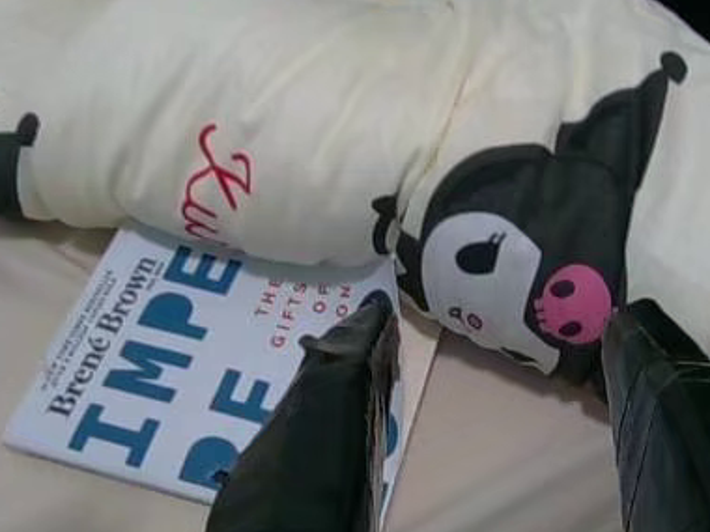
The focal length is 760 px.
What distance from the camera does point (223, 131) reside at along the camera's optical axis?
0.396 meters

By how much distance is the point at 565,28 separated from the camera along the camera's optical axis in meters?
0.407

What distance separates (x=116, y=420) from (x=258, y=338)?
82 mm

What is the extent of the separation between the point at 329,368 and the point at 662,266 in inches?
11.16

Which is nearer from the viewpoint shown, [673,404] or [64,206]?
[673,404]

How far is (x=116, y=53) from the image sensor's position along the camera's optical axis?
0.416m

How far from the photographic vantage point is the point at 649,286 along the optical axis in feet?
1.089

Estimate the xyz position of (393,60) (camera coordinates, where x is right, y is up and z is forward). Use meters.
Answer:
(0.020, 0.107, 0.394)

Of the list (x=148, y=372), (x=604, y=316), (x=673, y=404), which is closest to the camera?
(x=673, y=404)

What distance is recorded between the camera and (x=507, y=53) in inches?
15.41

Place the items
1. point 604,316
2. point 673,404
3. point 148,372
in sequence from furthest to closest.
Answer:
point 148,372 > point 604,316 > point 673,404

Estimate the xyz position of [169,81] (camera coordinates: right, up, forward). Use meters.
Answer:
(-0.096, 0.097, 0.405)

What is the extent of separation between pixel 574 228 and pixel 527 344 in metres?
0.065

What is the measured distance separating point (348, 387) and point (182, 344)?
0.357m

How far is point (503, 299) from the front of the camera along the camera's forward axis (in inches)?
14.17

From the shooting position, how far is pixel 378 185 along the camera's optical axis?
364 millimetres

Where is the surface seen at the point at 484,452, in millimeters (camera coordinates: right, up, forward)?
(68, -97, 396)

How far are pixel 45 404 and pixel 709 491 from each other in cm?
39.6

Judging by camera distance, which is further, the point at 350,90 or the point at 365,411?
the point at 350,90

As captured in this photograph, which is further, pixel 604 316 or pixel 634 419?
pixel 604 316

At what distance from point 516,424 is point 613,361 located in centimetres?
31.4

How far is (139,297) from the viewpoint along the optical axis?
0.442m

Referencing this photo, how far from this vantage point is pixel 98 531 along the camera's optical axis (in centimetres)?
38.1
